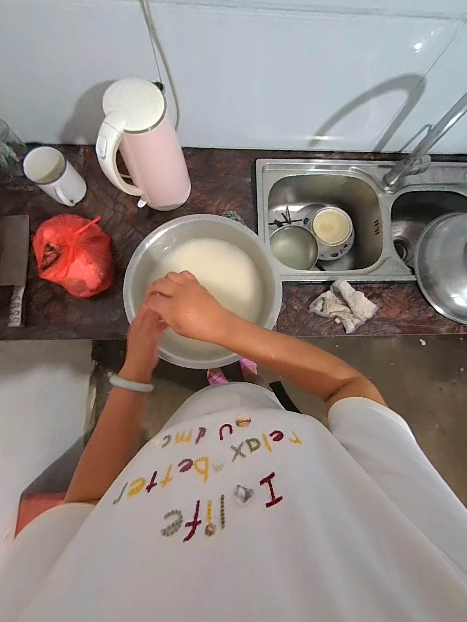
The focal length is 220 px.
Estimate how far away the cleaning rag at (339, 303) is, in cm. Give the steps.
Endpoints: (321, 293), (364, 324)
True size ~ 14.8 cm
Size in the image = sqrt((364 - 321)**2 + (324 - 293)**2) = 53 px
Depth = focal length * true size / size in the image = 220 * 14.8 / 53 = 61.4 cm
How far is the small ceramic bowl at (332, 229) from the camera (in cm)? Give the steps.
Endpoints: (311, 226), (353, 226)
True size ~ 15.1 cm
Size in the image = 353 - 311 = 42 px
Depth = focal length * true size / size in the image = 220 * 15.1 / 42 = 79.1 cm
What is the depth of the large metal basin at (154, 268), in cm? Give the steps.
Endpoints: (122, 291), (282, 291)
True size ~ 41.1 cm
Size in the image = 282 - 122 = 160 px
Depth = focal length * true size / size in the image = 220 * 41.1 / 160 = 56.5 cm
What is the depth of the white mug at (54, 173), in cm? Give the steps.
Endpoints: (28, 152), (84, 197)
True size ~ 19.1 cm
Size in the image = sqrt((84 - 28)**2 + (197 - 152)**2) = 72 px
Depth = focal length * true size / size in the image = 220 * 19.1 / 72 = 58.4 cm
